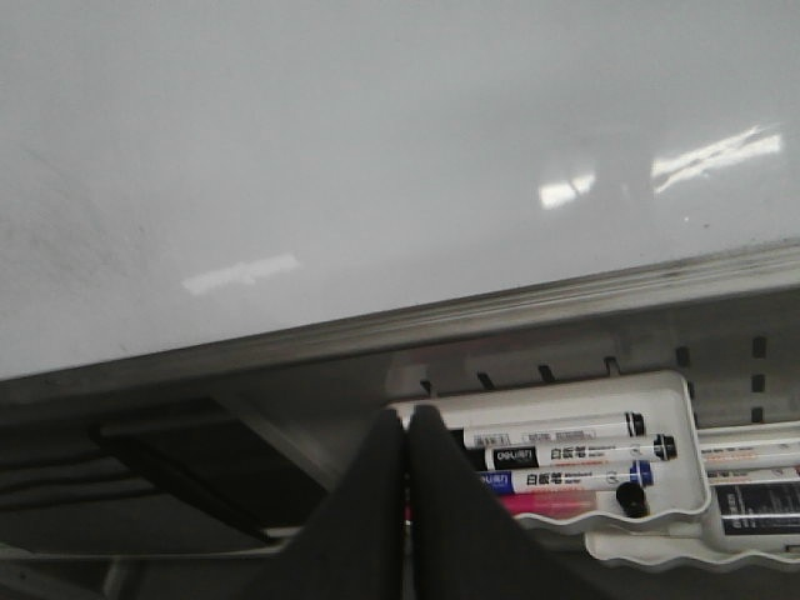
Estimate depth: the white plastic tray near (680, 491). 36.0cm
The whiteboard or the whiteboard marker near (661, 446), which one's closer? The whiteboard
